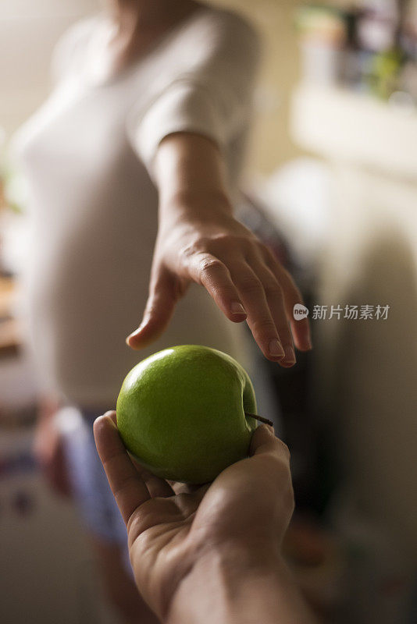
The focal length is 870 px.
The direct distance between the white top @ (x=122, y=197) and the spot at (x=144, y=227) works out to 64 mm.
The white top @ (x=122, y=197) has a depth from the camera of 1154 mm.
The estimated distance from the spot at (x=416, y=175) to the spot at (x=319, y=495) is 649 mm.
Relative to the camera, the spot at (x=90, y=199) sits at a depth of 1175 mm.
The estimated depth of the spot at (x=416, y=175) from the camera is 1536 mm.
